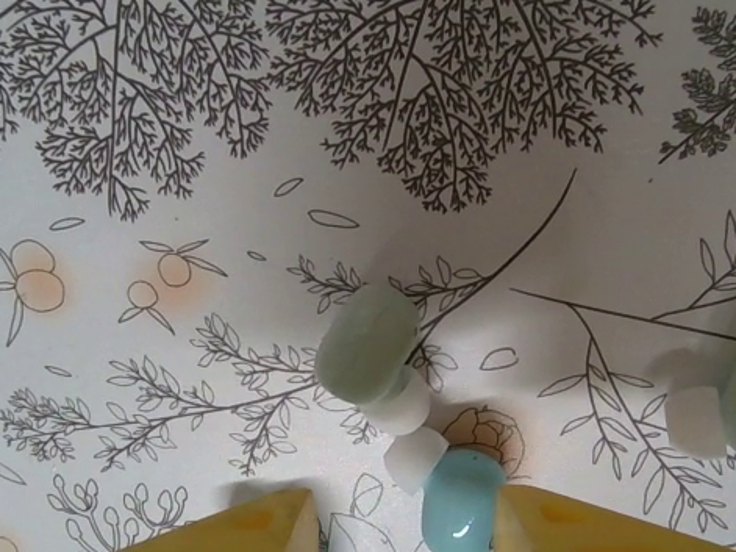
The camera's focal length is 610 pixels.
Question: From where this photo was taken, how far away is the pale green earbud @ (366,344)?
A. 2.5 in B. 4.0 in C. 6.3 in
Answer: B

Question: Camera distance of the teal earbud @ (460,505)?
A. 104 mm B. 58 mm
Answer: A

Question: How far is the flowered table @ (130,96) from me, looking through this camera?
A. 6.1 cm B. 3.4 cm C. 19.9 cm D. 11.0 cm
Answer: D

